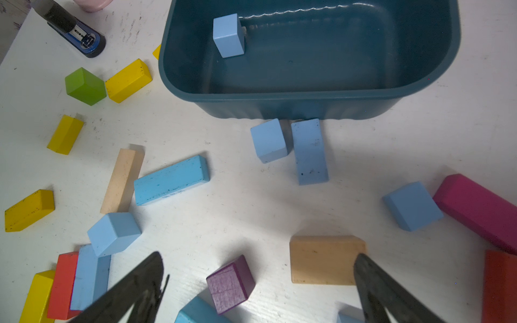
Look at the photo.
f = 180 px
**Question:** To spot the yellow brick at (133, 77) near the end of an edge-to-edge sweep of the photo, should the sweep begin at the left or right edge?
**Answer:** Right

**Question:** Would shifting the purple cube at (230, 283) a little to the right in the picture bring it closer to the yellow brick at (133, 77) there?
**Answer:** No

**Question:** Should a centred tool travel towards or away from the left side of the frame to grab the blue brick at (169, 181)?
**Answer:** Towards

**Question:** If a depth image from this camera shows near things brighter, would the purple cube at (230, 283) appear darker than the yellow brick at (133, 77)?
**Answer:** No

